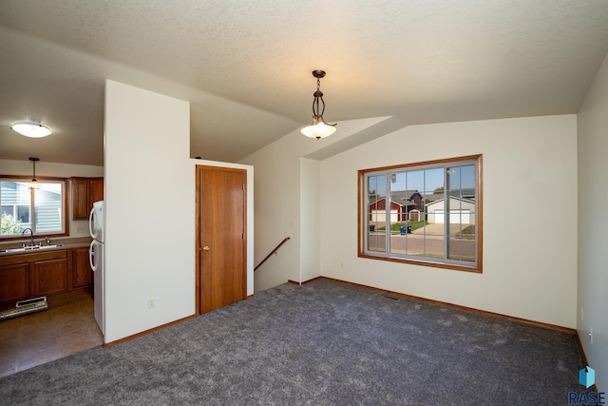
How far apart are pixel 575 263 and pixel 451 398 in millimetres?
2436

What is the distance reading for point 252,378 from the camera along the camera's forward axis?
91.1 inches

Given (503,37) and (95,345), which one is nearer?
(503,37)

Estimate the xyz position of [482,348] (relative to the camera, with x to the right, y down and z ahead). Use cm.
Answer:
(189, 154, 277)

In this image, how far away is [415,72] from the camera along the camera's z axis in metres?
2.42

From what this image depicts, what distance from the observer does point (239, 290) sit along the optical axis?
4117 mm

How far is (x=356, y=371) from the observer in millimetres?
2420

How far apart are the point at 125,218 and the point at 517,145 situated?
4910mm

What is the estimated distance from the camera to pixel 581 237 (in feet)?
9.23

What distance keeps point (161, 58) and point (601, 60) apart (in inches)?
141

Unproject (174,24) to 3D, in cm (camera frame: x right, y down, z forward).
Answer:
(-95, -131, 192)

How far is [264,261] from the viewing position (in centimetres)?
575

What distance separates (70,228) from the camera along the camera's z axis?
16.7 feet

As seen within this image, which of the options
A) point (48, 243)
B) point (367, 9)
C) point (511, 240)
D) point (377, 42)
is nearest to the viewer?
point (367, 9)

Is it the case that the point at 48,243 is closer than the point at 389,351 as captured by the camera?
No

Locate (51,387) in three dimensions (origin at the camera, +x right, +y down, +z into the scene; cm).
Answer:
(-214, 156, 221)

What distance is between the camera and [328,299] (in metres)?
4.25

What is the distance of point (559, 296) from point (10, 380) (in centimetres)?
577

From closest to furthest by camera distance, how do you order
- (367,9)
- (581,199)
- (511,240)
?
(367,9)
(581,199)
(511,240)

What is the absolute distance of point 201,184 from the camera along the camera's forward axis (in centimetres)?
368

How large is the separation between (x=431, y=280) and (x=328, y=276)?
203 centimetres

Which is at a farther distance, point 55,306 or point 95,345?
point 55,306

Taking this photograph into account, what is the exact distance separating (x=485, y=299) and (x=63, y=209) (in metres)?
7.46
